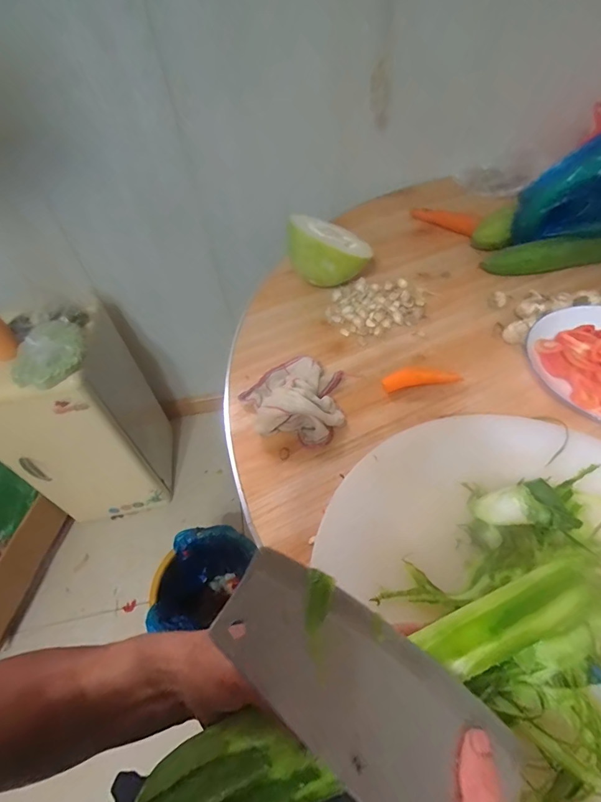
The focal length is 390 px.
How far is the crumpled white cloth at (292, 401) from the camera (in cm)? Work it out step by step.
Edges: (239, 401), (334, 401)
Real size: about 13.6 cm
Size in the image = 334 - 239 = 95 px
Depth = focal length * real size / size in the image = 390 * 13.6 / 95 = 55.8 cm
